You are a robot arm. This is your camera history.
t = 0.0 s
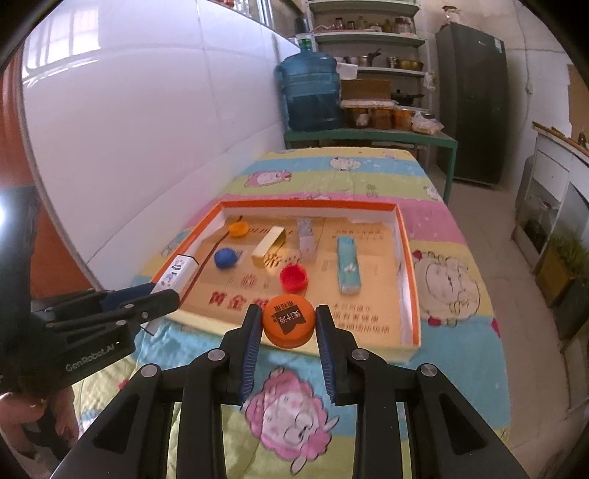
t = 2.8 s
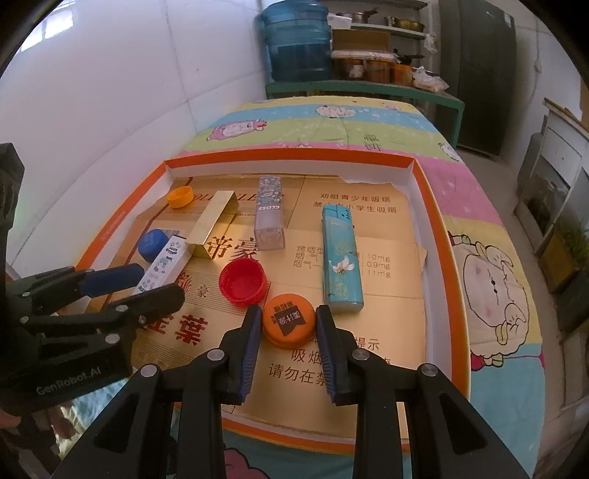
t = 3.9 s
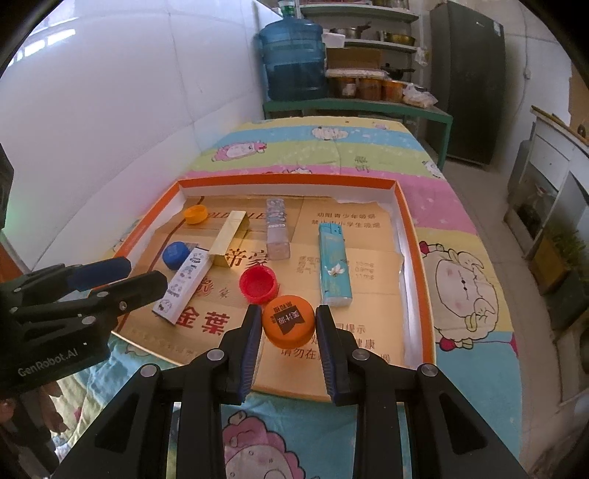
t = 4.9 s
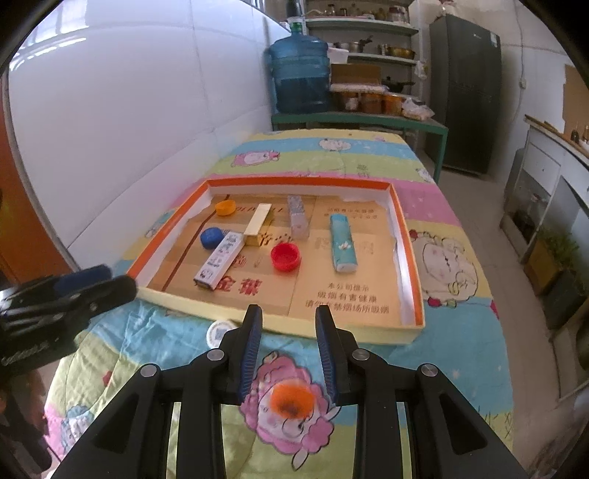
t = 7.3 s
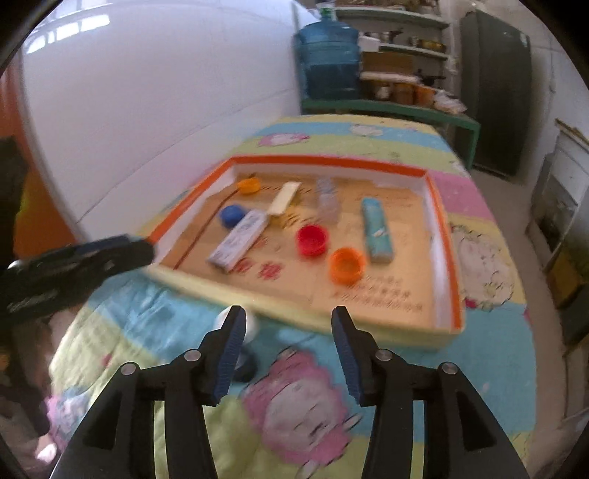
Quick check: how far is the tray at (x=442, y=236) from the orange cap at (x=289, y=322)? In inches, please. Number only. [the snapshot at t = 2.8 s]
4.4
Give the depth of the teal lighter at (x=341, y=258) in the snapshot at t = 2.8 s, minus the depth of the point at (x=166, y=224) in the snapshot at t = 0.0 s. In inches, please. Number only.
-9.6
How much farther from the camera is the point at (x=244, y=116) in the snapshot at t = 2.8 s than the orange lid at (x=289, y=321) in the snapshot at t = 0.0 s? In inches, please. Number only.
13.1
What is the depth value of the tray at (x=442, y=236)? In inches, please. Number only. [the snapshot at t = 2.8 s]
4.9
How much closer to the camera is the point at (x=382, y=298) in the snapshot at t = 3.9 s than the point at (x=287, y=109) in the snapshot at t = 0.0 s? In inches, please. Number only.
31.3
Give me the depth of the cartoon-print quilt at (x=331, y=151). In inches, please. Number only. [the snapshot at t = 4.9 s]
19.6
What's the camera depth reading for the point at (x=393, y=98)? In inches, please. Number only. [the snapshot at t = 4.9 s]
30.9
